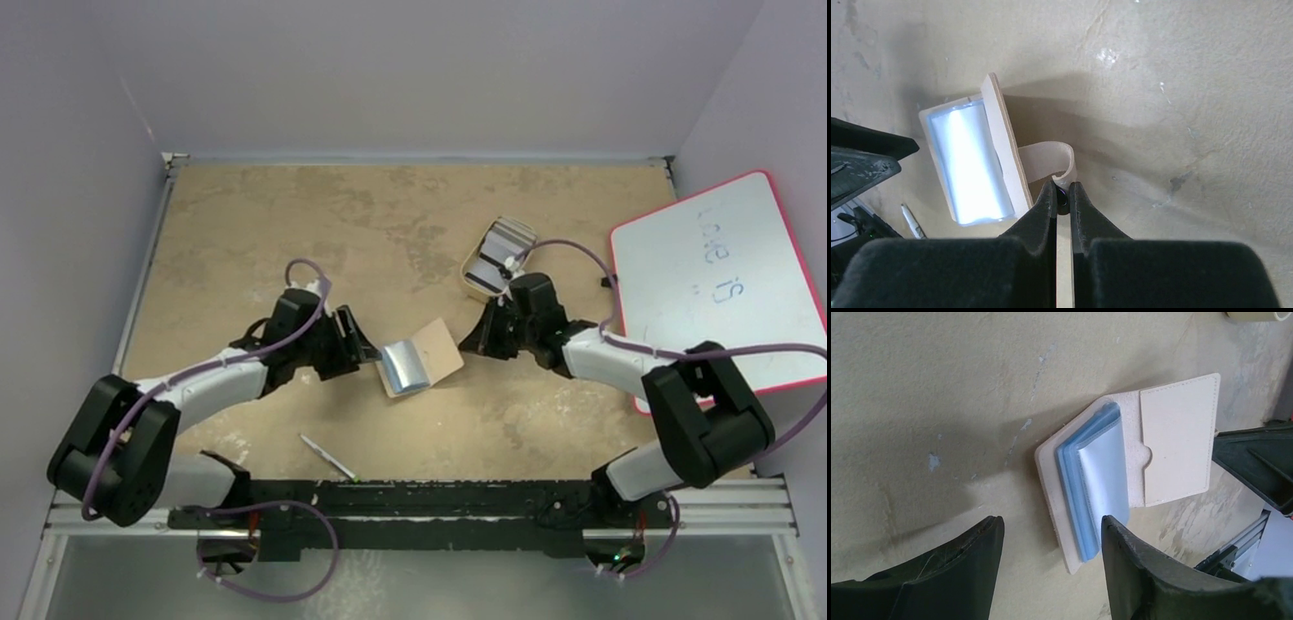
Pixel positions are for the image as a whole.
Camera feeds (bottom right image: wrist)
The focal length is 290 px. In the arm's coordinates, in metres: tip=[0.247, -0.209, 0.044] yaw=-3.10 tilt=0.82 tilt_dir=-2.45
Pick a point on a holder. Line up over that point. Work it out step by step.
Holder: pixel (1171, 441)
Where the gripper would land: (1014, 497)
Gap right in the image ≈ 0.115 m
Gap up in the image ≈ 0.023 m
Image right, in the arm's axes = (cos(yaw), sin(yaw)) = (cos(-3.10), sin(-3.10)) = (-0.999, -0.042)
Image up, in the arm's axes = (-sin(yaw), cos(yaw)) = (0.042, -0.999)
Move = gap right × image right + gap up × image up = 0.115 × (-0.999, -0.042) + 0.023 × (0.042, -0.999) = (-0.114, -0.028) m
New position = tip + move = (0.247, -0.209) + (-0.114, -0.028) = (0.133, -0.237) m
Length of the move = √((-0.114)² + (-0.028)²) = 0.117 m
Lined up before moving (within 0.02 m)? 0.117 ≥ 0.02, so no
